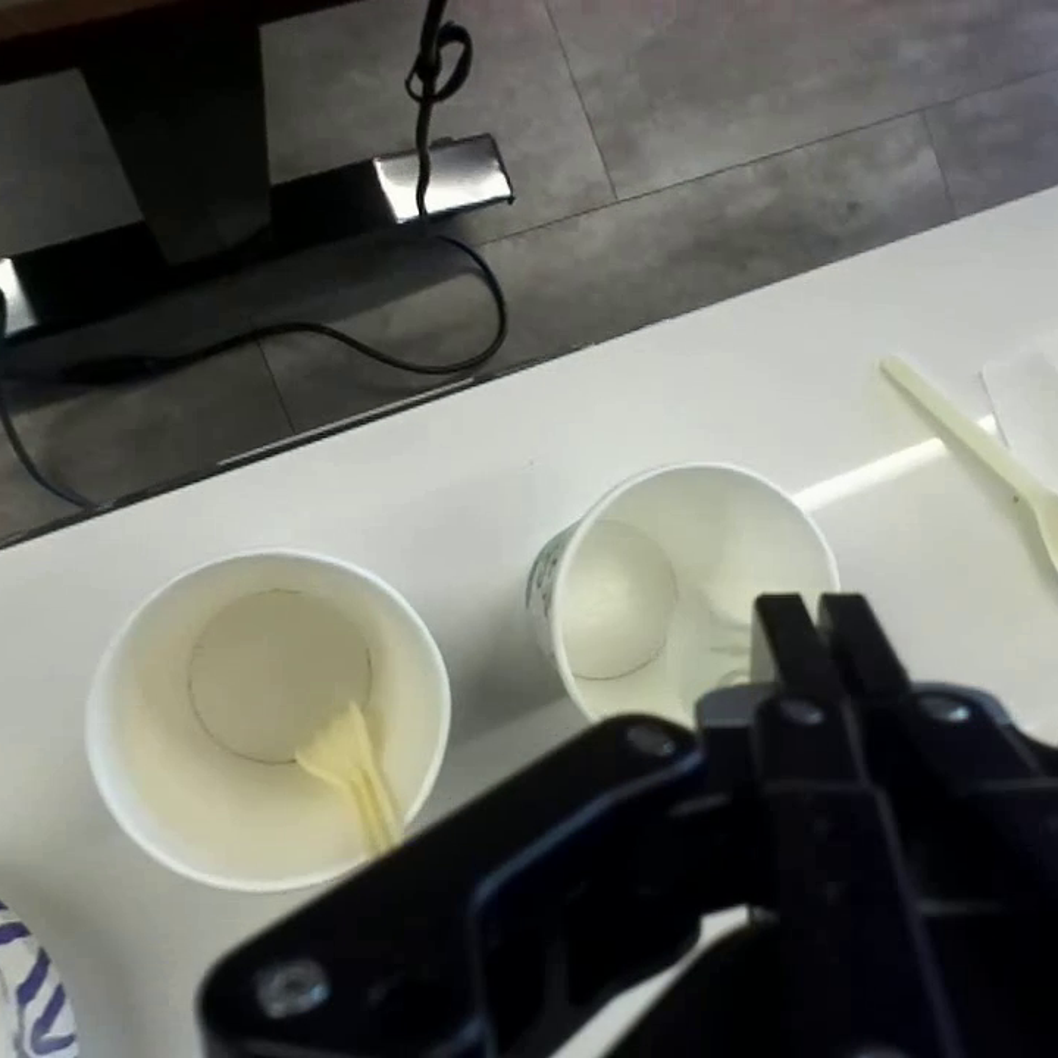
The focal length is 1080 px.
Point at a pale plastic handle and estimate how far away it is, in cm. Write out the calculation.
Position in the image: (892, 365)
Opposite edges: (883, 357), (1040, 497)
Size in the image = √((1040 − 883)² + (497 − 357)²) = 210 px
Real size ≈ 9.0 cm
Distance = focal length × real size / size in the image = 1080 × 9.0 / 210 = 46.3 cm
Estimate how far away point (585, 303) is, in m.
1.28
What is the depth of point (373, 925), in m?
0.09
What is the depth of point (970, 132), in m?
1.46
